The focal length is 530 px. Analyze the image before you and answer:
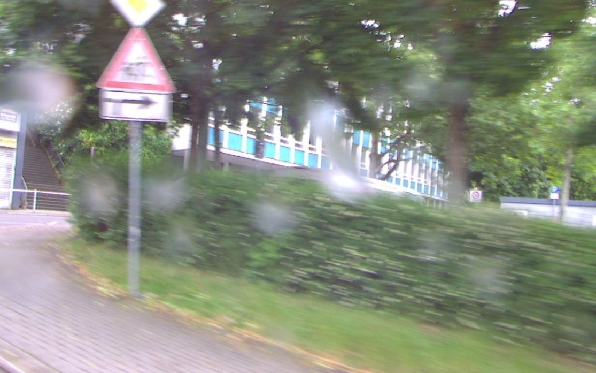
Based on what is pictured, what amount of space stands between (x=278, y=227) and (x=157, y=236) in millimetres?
2597

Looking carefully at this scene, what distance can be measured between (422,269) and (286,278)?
6.27 ft

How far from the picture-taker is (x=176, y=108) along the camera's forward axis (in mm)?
12350

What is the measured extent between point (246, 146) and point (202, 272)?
2629 centimetres

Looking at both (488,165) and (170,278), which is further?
(488,165)

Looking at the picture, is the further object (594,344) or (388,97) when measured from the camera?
(388,97)

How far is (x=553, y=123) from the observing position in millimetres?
21051

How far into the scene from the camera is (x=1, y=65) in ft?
35.4

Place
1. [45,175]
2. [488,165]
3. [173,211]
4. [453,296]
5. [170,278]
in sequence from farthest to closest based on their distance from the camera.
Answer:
1. [45,175]
2. [488,165]
3. [173,211]
4. [170,278]
5. [453,296]

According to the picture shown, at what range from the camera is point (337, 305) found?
257 inches

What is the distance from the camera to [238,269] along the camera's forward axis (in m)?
7.47

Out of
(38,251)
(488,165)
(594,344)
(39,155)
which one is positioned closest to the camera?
(594,344)

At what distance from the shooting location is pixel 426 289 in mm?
5939

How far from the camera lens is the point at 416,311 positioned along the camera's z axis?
19.8 ft

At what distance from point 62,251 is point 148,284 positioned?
3053 millimetres

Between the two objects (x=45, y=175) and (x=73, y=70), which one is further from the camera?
(x=45, y=175)

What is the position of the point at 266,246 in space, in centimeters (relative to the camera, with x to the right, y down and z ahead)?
(-42, 79, 713)

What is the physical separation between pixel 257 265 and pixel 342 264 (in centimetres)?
124

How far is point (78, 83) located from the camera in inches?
354

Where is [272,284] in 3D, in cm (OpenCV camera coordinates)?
(-35, 130, 719)

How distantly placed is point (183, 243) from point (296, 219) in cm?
237

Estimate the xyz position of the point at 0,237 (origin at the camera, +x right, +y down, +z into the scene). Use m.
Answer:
(-5.94, 1.00, 10.52)

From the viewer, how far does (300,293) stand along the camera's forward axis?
273 inches
